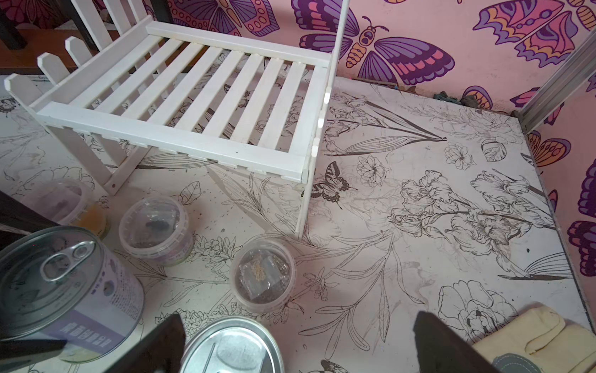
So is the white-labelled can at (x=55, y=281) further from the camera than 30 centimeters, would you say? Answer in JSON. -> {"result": false}
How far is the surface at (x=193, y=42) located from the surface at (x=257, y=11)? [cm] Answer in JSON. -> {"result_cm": 26.6}
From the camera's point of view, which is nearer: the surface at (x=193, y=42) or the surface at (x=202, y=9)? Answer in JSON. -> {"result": "surface at (x=193, y=42)"}
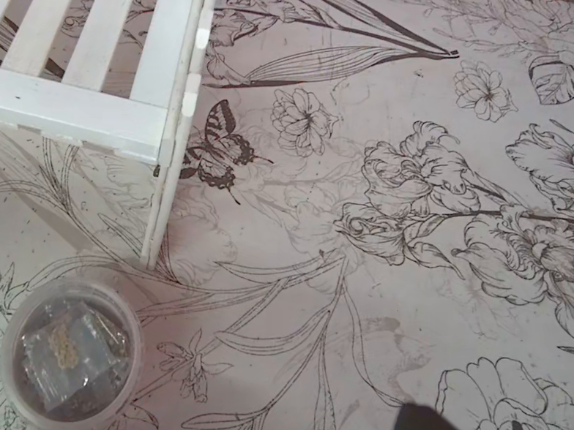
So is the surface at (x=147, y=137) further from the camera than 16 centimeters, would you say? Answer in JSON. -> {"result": true}
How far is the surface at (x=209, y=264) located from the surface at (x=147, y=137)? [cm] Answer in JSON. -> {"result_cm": 14.9}
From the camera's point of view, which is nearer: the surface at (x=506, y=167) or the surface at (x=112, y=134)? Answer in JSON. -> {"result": "surface at (x=112, y=134)"}
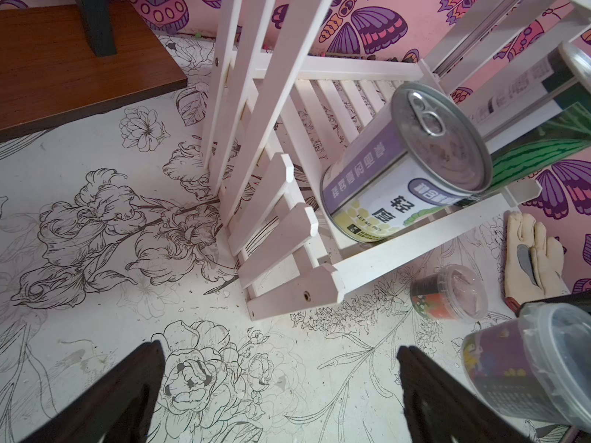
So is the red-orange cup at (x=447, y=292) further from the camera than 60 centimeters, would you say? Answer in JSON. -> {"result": false}
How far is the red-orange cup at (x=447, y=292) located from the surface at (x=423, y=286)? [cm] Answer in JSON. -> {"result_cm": 4.3}
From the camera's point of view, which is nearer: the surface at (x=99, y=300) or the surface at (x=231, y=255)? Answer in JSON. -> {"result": "surface at (x=99, y=300)"}
